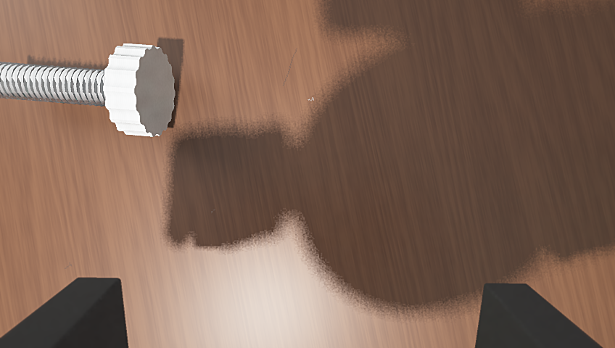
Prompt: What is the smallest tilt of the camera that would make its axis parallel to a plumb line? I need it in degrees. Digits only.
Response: 3

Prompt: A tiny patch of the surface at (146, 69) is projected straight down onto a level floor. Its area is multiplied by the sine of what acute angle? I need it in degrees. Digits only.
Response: 0

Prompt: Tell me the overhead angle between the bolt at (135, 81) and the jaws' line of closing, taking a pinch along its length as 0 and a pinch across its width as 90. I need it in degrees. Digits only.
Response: 4

